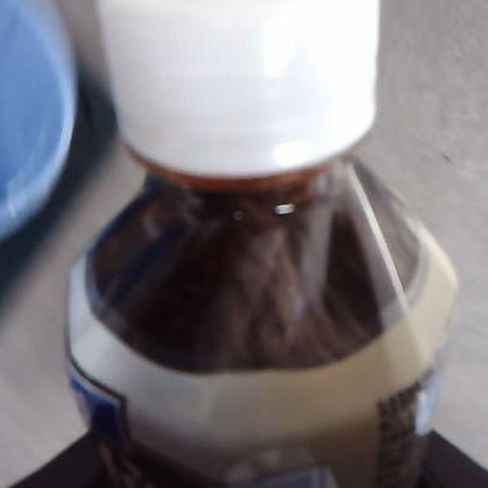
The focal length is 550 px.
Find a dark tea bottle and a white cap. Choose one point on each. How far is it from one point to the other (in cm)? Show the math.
Dark tea bottle: pixel (261, 307), depth ≈ 7.5 cm
White cap: pixel (244, 78), depth ≈ 10.5 cm
Offset in the image plane ≈ 4.2 cm
Depth offset = 10.5 − 7.5 = 3.0 cm
Distance = √(offset in the image plane² + depth offset²) = √(4.2² + 3.0²) = 5.2 cm
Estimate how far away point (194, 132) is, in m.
0.10
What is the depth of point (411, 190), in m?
0.39
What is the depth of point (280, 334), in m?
0.07
